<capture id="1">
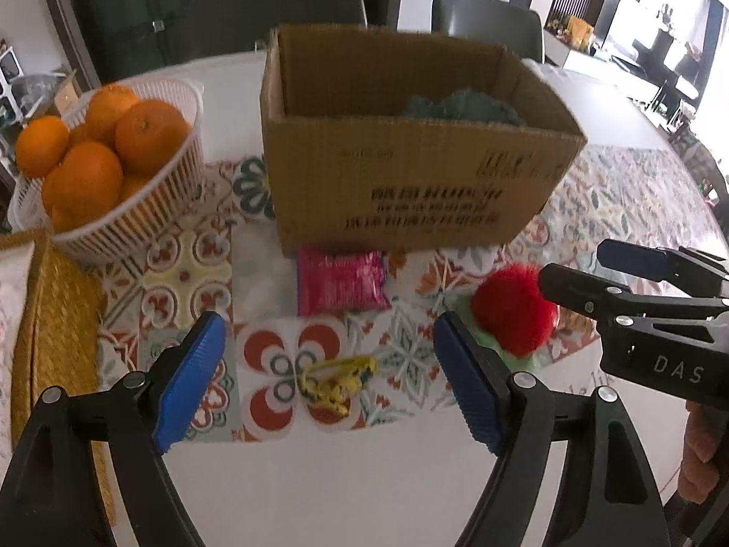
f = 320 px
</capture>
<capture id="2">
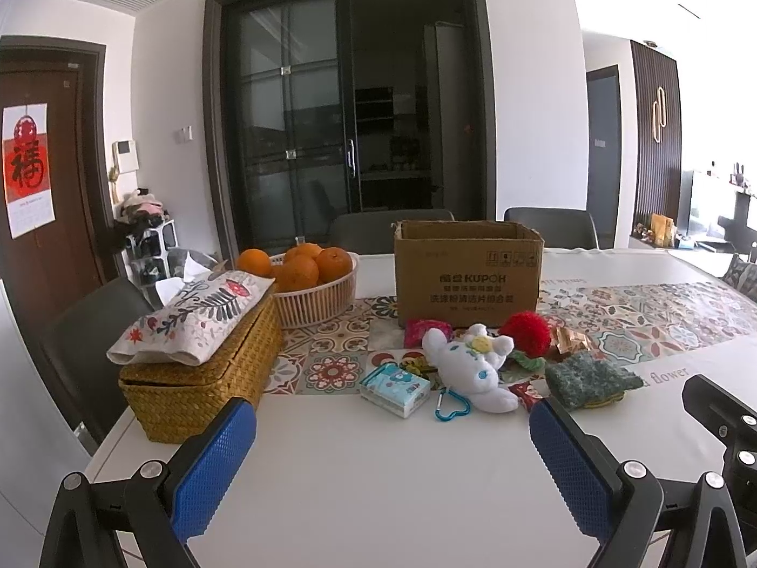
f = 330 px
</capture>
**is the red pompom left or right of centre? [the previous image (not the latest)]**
right

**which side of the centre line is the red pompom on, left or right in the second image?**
right

